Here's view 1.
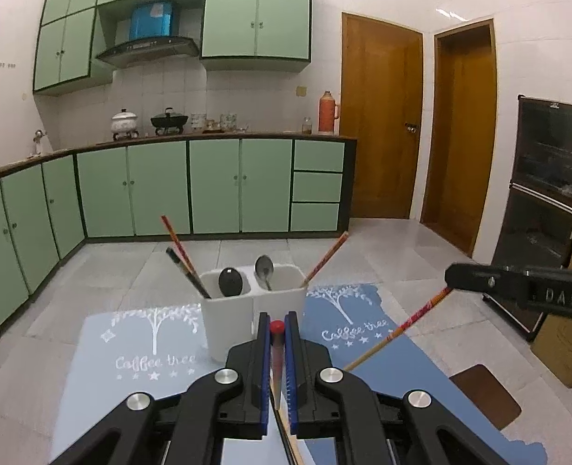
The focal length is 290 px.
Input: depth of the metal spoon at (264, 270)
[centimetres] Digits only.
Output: 41.0
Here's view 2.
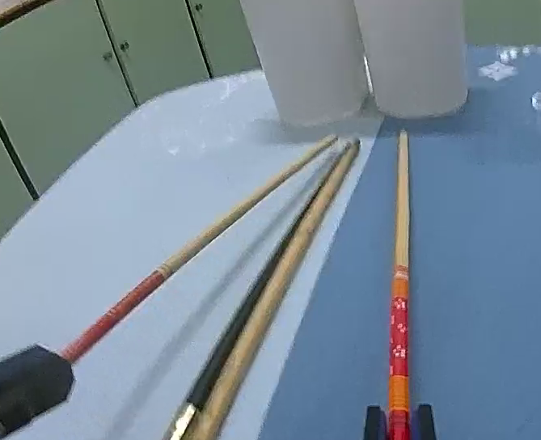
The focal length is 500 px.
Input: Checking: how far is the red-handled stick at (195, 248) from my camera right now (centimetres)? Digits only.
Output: 23.5
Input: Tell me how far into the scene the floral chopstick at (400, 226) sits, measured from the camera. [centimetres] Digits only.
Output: 21.3
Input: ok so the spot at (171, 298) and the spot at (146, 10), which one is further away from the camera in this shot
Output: spot at (146, 10)
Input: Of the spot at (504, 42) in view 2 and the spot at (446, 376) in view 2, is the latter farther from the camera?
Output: nope
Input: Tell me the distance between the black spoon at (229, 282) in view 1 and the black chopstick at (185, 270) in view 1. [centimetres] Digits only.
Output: 11.1
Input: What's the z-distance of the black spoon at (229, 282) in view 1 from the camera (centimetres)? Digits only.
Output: 40.2
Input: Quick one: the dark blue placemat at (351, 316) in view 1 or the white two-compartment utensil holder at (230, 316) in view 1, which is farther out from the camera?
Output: dark blue placemat
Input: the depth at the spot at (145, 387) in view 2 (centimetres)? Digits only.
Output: 19.7
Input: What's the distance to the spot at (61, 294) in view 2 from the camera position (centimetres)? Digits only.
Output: 28.6
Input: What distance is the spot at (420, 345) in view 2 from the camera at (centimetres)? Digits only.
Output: 16.7
